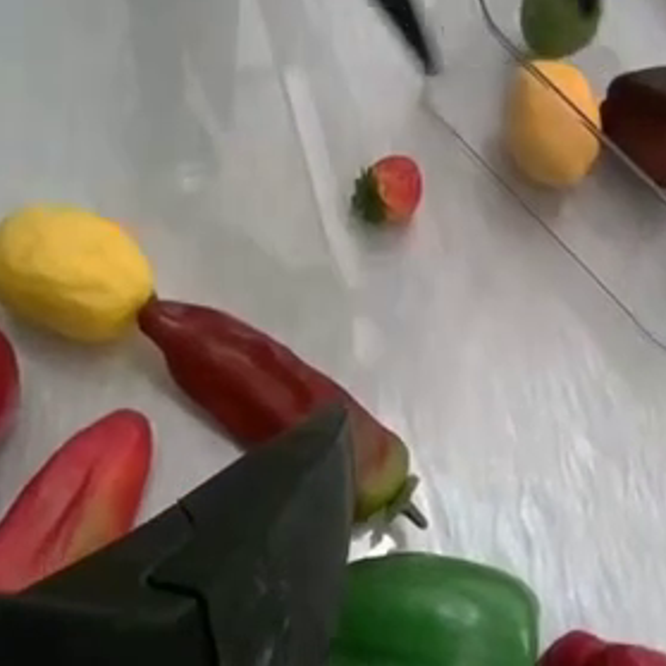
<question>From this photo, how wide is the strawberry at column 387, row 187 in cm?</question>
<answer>The real-world width of the strawberry at column 387, row 187 is close to 3.4 cm.</answer>
